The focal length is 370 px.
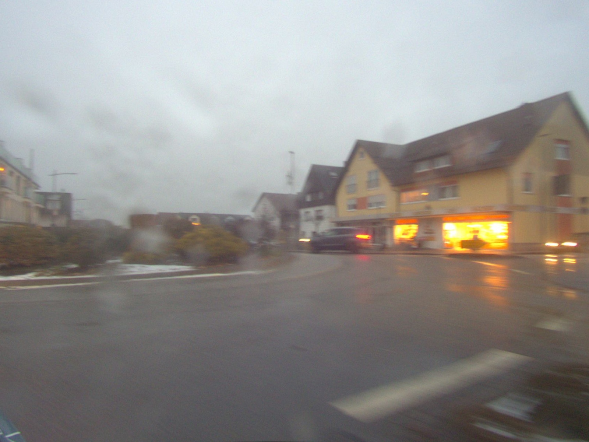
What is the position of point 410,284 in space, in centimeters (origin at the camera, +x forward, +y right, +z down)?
(939, 289, 156)

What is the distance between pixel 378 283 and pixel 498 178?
22926 mm

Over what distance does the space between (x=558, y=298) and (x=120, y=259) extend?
13.5 m

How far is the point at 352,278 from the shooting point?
10.5 metres

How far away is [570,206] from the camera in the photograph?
3012 centimetres

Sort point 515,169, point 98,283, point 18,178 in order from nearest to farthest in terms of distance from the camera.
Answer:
1. point 98,283
2. point 515,169
3. point 18,178

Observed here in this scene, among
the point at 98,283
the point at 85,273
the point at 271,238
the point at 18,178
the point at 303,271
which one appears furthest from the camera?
the point at 18,178

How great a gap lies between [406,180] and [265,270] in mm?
27908

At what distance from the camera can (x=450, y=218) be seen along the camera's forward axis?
3202 centimetres

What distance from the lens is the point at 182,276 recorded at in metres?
10.2

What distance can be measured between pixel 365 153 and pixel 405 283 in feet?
115

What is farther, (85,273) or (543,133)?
(543,133)

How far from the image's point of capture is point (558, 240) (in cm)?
2412

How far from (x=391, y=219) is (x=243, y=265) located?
27.4 m

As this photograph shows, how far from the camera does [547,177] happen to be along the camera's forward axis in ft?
94.8

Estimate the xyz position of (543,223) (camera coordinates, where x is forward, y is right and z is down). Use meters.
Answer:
(28.41, 18.49, 0.17)

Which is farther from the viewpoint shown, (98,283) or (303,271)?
(303,271)

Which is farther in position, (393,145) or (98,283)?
(393,145)

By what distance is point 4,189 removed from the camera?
3609 centimetres

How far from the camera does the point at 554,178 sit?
93.5 ft

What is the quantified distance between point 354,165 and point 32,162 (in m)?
44.1

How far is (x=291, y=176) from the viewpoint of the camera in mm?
31374

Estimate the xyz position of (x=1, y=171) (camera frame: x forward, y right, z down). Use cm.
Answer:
(3766, -3139, -519)
